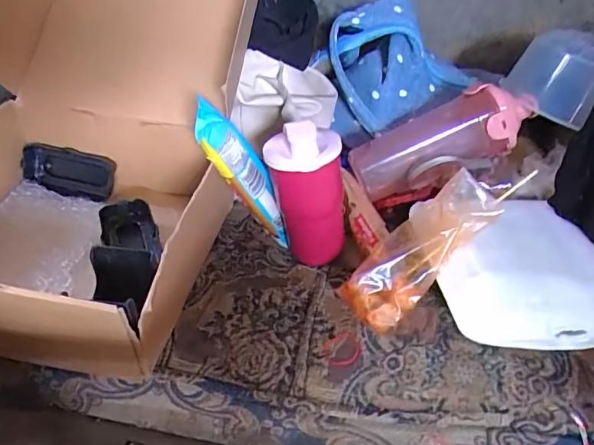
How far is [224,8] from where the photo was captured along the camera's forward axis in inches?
20.32

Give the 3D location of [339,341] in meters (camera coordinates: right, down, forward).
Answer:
(0.038, 0.108, 0.433)

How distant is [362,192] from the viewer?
560 mm

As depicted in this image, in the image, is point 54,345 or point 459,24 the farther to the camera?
point 459,24

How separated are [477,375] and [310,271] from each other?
7.68 inches

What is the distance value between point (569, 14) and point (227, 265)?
24.00 inches

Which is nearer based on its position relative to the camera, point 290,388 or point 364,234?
point 290,388

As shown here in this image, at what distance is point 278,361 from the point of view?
0.415m

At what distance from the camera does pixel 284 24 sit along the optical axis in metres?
0.589

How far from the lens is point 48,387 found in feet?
1.382

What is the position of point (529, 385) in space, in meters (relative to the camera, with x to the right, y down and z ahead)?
(0.199, 0.139, 0.408)

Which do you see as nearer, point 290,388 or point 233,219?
point 290,388

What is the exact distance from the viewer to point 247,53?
0.560 meters

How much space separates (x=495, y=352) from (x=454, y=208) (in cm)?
13.6

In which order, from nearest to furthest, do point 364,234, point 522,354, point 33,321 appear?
1. point 33,321
2. point 522,354
3. point 364,234

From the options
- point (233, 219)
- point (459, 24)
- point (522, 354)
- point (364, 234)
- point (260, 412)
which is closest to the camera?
point (260, 412)

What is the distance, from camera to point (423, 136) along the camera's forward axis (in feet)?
1.837

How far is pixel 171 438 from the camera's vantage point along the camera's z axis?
409 millimetres

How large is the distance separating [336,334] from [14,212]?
1.232ft

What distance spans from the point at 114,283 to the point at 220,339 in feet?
0.345

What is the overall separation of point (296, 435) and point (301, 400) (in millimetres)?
31

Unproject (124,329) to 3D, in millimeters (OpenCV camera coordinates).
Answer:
(-122, 76, 340)

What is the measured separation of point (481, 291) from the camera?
41.5cm
